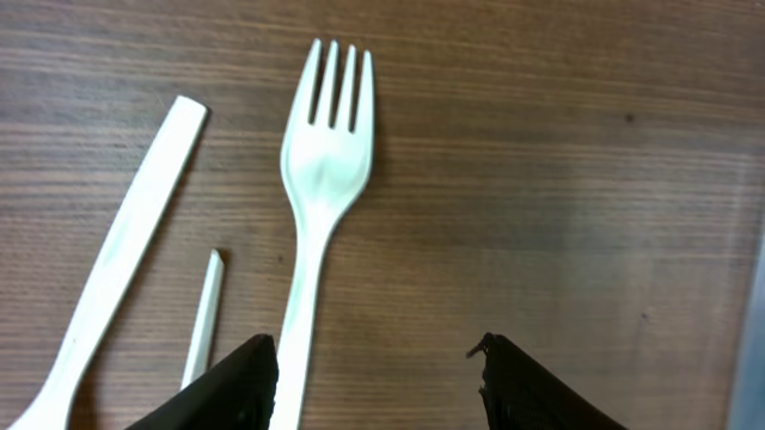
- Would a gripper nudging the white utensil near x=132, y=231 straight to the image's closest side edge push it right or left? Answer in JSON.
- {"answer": "left"}
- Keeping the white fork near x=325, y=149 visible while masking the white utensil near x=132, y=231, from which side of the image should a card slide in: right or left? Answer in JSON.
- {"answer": "left"}
